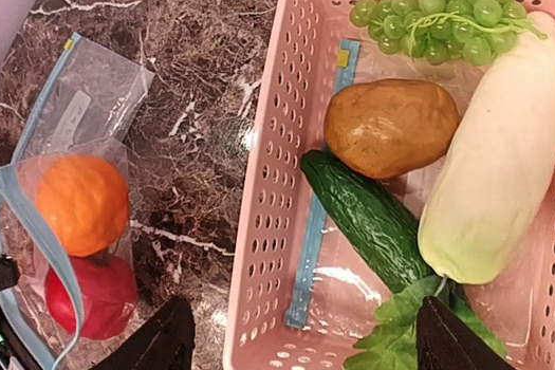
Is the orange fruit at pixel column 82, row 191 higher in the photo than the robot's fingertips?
Yes.
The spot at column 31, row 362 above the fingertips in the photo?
No.
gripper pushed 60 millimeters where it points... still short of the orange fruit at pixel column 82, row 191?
yes
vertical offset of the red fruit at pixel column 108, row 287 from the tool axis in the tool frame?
The gripper's vertical error to the red fruit at pixel column 108, row 287, expressed in its own frame, is 99 millimeters down.
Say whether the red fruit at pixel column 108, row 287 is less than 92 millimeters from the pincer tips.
no
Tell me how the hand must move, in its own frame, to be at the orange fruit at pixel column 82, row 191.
Move 142 millimeters left, 32 millimeters down and 101 millimeters forward.
